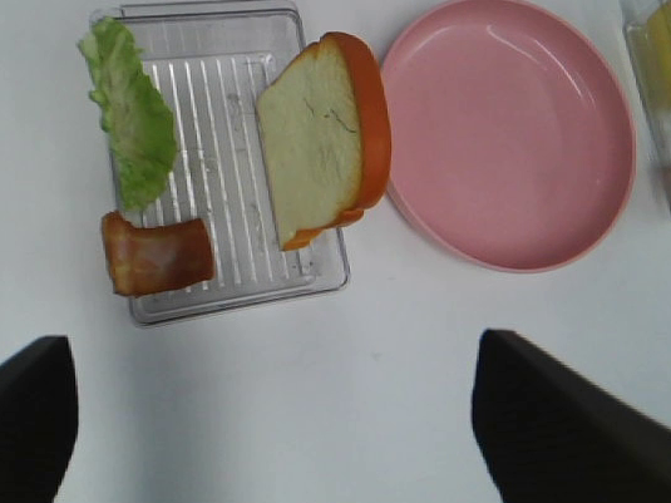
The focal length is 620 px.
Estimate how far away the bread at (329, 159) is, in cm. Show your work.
Real span ≈ 10.1 cm
Opposite edges: (311, 45), (340, 224)
Span in pixels = √((340 - 311)² + (224 - 45)²) = 181 px
Distance from the camera = focal length · real span / span in pixels = 620 · 10.1 / 181 = 34.6 cm
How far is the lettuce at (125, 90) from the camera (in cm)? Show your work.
Real span ≈ 11.1 cm
Opposite edges: (104, 18), (157, 196)
Span in pixels = √((157 - 104)² + (196 - 18)²) = 186 px
Distance from the camera = focal length · real span / span in pixels = 620 · 11.1 / 186 = 37.0 cm
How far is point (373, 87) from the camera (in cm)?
30.7
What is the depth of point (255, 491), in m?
0.387
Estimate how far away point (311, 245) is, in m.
0.427
